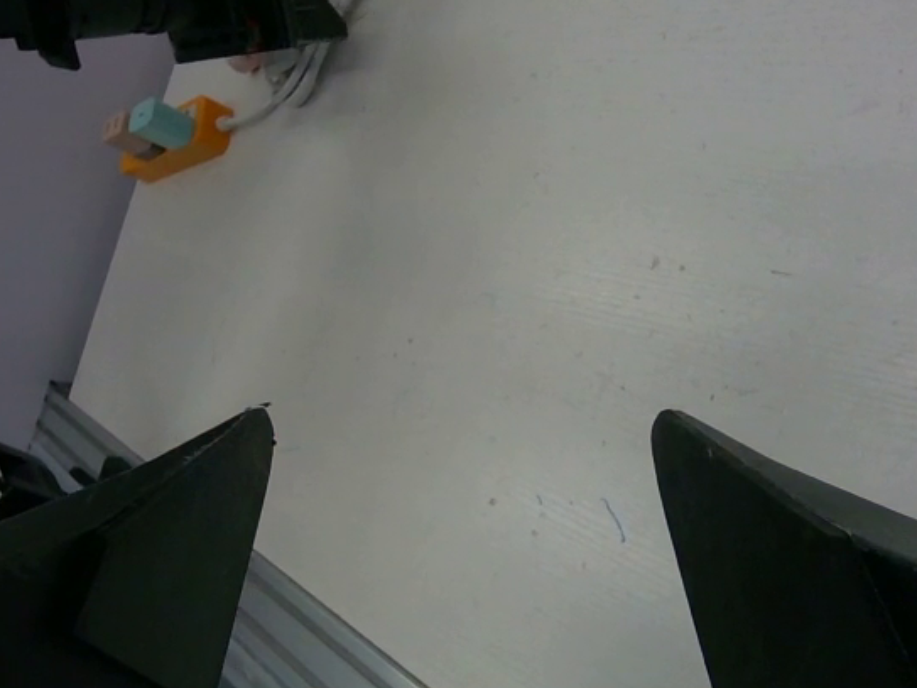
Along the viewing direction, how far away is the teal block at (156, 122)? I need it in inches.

It's 23.5 in away.

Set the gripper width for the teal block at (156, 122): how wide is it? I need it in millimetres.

37 mm, roughly.

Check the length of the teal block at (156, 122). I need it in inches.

That's around 2.3 in.

